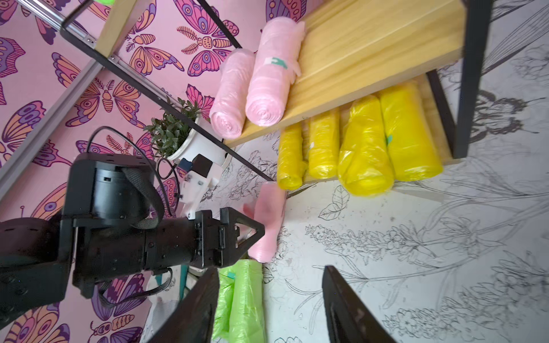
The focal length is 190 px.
Operator: Assuming the lens faces north, is the stray pink roll at pixel 277,69 west or east of the yellow roll at pixel 410,145?
Robot: west
Operator: If x runs from the photo's left edge rightward, is the yellow roll at pixel 410,145's x minus the stray pink roll at pixel 277,69's x negative?
Robot: no
